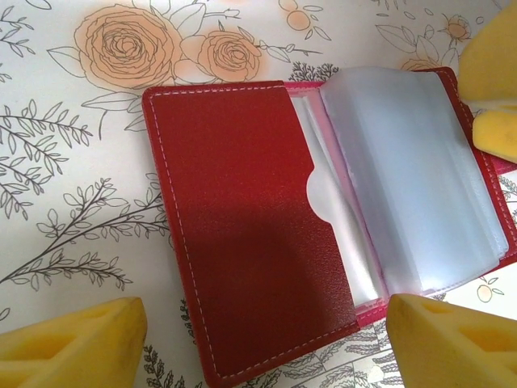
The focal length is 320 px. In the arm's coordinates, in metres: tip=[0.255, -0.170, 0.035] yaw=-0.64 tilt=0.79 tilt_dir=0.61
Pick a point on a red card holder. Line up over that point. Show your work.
Red card holder: at (266, 287)
Going straight down, the gripper lands at: (256, 307)
Gap right in the image ≈ 0.004 m
Gap up in the image ≈ 0.007 m
Image right, in the arm's axes = (cos(yaw), sin(yaw)) = (cos(-0.64), sin(-0.64)) = (0.802, -0.597)
Image up, in the arm's axes = (-sin(yaw), cos(yaw)) = (0.597, 0.802)
Move = gap right × image right + gap up × image up = 0.004 × (0.802, -0.597) + 0.007 × (0.597, 0.802) = (0.007, 0.003) m
Goal = tip + move = (0.255, -0.170) + (0.007, 0.003) = (0.262, -0.167) m
Length of the move = √(0.007² + 0.003²) = 0.008 m
Lined up already (within 0.02 m)? 0.008 < 0.02, so yes
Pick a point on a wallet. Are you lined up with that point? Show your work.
Wallet: at (320, 200)
Going straight down, the gripper lands at: (256, 307)
Gap right in the image ≈ 0.026 m
Gap up in the image ≈ 0.038 m
Image right, in the arm's axes = (cos(yaw), sin(yaw)) = (cos(-0.64), sin(-0.64)) = (0.802, -0.597)
Image up, in the arm's axes = (-sin(yaw), cos(yaw)) = (0.597, 0.802)
Move = gap right × image right + gap up × image up = 0.026 × (0.802, -0.597) + 0.038 × (0.597, 0.802) = (0.044, 0.015) m
Goal = tip + move = (0.255, -0.170) + (0.044, 0.015) = (0.299, -0.155) m
Length of the move = √(0.044² + 0.015²) = 0.046 m
Lined up (within 0.02 m)? 0.046 ≥ 0.02, so no
